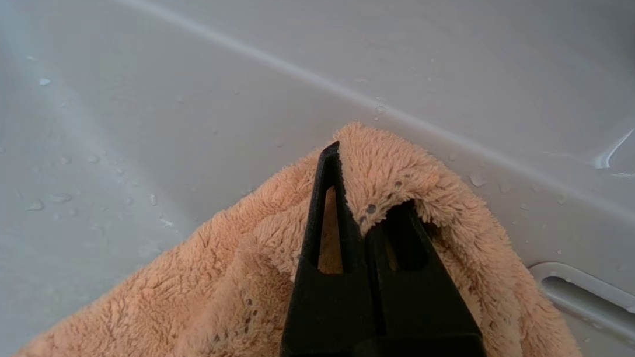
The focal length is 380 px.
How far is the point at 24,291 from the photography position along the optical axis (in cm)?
16.9

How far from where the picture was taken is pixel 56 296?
17.1 cm

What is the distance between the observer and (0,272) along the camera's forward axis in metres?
0.170

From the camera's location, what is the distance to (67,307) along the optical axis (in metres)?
0.172

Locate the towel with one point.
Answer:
(195, 286)

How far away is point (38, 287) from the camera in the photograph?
17.1cm

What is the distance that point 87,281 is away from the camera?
0.176 meters
